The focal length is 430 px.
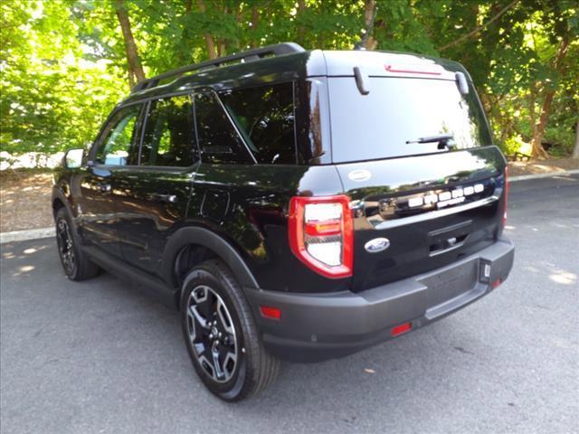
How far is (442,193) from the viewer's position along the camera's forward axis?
2328 millimetres

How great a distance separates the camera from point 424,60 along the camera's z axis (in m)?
2.58

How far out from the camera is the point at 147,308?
386 cm

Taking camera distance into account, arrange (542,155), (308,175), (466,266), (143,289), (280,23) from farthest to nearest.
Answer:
(542,155), (280,23), (143,289), (466,266), (308,175)

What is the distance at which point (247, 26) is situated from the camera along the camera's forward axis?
9.14 m

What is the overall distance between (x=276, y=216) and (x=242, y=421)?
1190mm

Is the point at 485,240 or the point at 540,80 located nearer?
the point at 485,240

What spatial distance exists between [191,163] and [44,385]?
171 cm

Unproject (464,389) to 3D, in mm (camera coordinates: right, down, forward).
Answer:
(1041, 1025, 2545)

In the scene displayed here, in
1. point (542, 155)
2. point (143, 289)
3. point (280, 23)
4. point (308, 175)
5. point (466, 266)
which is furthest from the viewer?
point (542, 155)

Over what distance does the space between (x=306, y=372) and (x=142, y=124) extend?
2.18 meters

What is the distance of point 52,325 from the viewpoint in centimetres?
359

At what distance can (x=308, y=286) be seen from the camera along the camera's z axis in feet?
6.65

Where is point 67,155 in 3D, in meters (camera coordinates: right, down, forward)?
(-2.16, -0.60, 4.16)

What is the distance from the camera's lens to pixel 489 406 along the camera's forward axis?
7.82 feet

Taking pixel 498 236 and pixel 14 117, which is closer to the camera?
pixel 498 236

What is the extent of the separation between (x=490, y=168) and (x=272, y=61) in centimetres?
152

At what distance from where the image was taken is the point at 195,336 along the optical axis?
8.90 ft

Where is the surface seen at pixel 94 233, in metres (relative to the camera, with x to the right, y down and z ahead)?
(-1.76, 0.15, 3.86)

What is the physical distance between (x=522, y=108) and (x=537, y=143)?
8.87ft

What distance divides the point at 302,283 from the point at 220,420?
38.9 inches

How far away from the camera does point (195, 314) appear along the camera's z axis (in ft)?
8.77

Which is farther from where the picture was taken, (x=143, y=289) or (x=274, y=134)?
(x=143, y=289)
